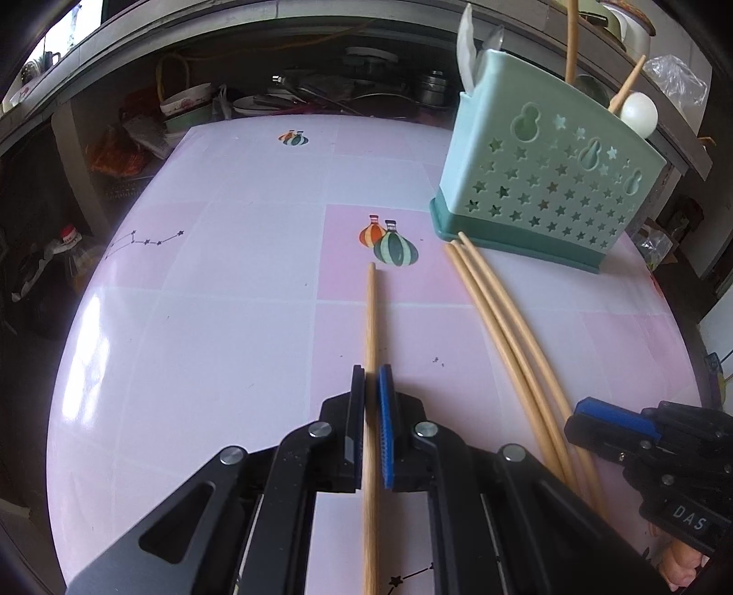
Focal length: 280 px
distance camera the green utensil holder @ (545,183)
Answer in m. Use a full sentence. The distance between the lens and the green utensil holder @ (545,183) is 0.156 metres.
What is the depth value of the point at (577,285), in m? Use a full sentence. Measured from the camera, the point at (577,285) is 0.198 metres away.
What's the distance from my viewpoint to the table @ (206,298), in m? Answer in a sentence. The distance from the camera to the table @ (206,298) comes out to 0.147 metres.
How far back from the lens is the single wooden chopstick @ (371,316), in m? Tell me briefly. The single wooden chopstick @ (371,316) sits 0.151 metres from the camera.
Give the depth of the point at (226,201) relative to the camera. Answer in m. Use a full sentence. The camera is separated from the point at (226,201) by 0.204 metres.
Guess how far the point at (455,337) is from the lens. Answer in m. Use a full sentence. The camera is separated from the point at (455,337) by 0.152 metres.
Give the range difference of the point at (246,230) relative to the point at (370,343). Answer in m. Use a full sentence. From the viewpoint, the point at (246,230) is farther than the point at (370,343) by approximately 0.043 metres.
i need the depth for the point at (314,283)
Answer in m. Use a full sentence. The point at (314,283) lies at roughly 0.163 metres from the camera.
